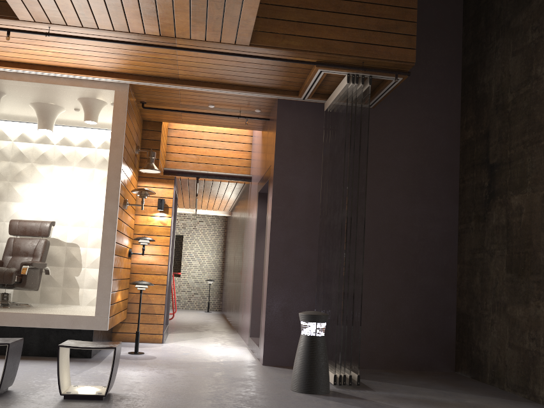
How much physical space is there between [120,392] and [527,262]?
3819 mm

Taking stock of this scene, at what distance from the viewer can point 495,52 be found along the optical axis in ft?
20.4

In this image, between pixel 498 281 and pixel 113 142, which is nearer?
pixel 498 281

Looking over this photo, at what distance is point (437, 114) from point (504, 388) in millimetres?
3230

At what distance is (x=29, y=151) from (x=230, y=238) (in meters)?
6.73

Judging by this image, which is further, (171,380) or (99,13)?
(171,380)

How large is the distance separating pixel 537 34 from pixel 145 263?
543 centimetres

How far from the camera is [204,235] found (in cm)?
1569

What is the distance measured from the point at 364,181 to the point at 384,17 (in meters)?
1.57

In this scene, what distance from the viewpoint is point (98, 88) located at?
20.4 feet

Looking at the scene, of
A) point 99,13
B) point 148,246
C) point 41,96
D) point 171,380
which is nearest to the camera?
point 99,13

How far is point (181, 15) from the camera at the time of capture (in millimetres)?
4673

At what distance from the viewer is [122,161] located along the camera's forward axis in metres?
6.22

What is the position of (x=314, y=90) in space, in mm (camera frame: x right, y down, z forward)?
(457, -1221, 6117)

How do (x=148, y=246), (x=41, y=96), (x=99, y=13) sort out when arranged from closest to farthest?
1. (x=99, y=13)
2. (x=41, y=96)
3. (x=148, y=246)

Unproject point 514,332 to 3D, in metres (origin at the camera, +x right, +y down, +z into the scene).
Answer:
(2.34, 1.23, 5.40)

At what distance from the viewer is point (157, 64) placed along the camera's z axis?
229 inches

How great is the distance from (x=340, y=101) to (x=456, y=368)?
336cm

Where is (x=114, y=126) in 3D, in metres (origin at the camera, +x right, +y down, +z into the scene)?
(-1.72, -0.84, 6.20)

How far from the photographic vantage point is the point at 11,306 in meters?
6.68

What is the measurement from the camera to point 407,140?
6.81m

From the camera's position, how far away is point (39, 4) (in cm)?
464

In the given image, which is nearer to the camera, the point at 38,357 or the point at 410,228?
the point at 38,357
